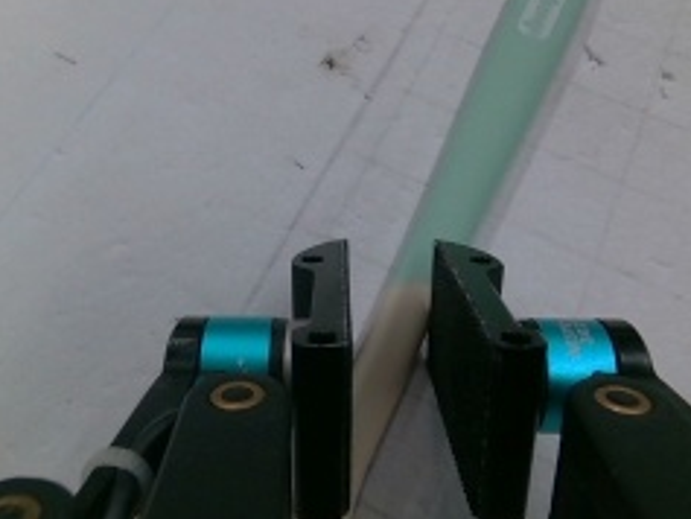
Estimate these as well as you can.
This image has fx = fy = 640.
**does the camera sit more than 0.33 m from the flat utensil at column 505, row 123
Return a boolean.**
False

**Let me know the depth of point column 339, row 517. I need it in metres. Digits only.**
0.076

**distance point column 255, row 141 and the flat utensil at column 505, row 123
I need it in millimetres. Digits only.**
52

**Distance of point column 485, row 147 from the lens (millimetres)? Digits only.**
130

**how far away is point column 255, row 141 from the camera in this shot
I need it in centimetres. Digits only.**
12.8

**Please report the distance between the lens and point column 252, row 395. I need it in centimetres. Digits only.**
6.7

